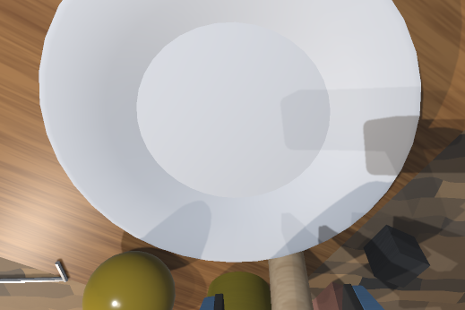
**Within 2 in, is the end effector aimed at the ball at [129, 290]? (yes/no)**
no

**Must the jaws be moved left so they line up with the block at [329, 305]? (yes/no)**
no

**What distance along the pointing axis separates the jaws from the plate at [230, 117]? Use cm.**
10.0 cm ahead.

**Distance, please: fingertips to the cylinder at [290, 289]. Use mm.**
That's about 107 mm.

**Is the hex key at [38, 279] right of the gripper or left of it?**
Should be left.

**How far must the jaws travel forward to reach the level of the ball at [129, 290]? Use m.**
Approx. 0.091 m.

